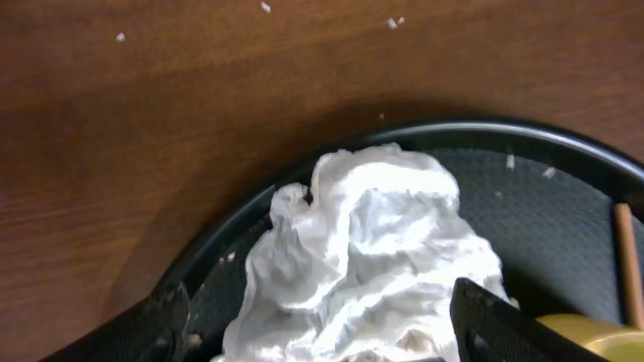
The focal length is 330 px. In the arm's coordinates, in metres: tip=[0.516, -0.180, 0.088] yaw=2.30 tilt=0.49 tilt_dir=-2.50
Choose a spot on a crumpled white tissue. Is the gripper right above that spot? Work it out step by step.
Crumpled white tissue: pixel (367, 241)
Where the gripper would land: (315, 262)
Error right in the image ≈ 0.023 m
Error up in the image ≈ 0.009 m
Image right, in the arm's axes = (cos(yaw), sin(yaw)) = (cos(2.30), sin(2.30)) = (-0.666, 0.746)
Image up, in the arm's axes = (-sin(yaw), cos(yaw)) = (-0.746, -0.666)
Move = error right · image right + error up · image up = 0.023 · (-0.666, 0.746) + 0.009 · (-0.746, -0.666) = (-0.022, 0.011) m
Goal = tip + move = (0.516, -0.180) + (-0.022, 0.011) = (0.494, -0.169) m
Length of the move = √((-0.022)² + 0.011²) = 0.025 m
Lined up (within 0.02 m)? 0.025 ≥ 0.02, so no
